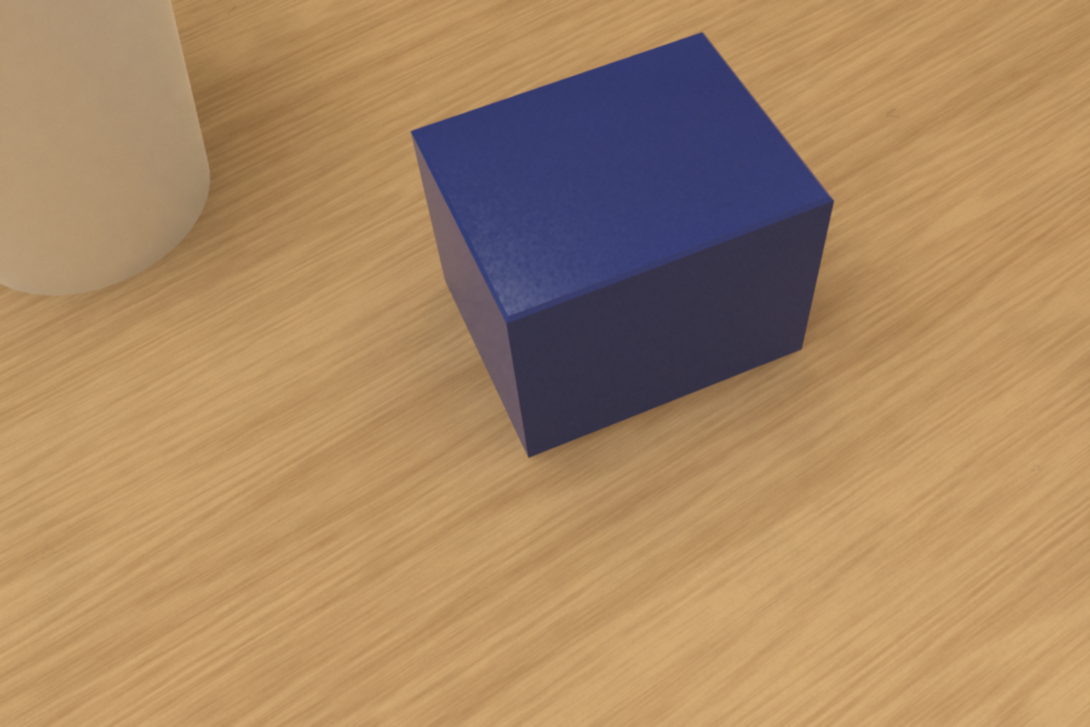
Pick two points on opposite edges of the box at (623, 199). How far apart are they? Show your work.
Physical size ~ 7.2 cm
Edges: (574, 76), (699, 390)
Size in the image = sqrt((699 - 574)**2 + (390 - 76)**2) = 338 px
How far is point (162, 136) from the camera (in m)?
0.253
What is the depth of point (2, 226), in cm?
24.4
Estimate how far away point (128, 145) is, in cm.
24.3
